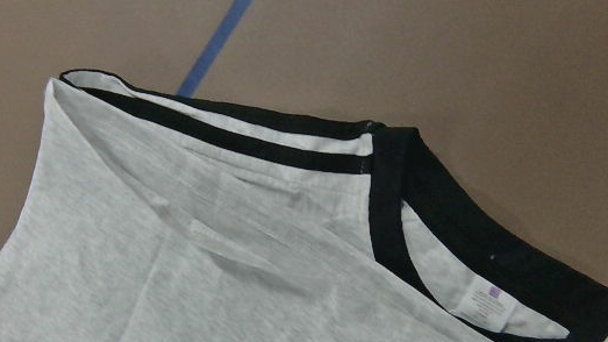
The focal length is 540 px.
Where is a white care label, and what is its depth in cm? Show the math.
Position in the image: (485, 305)
Endpoints: (465, 293), (507, 320)
Size in the image = sqrt((507 - 465)^2 + (320 - 293)^2) = 50 px
Actual size: about 2.6 cm
Depth = focal length * actual size / size in the image = 540 * 2.6 / 50 = 28.1 cm
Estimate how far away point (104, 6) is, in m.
0.36
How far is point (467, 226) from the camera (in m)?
0.30
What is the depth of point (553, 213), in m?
0.29
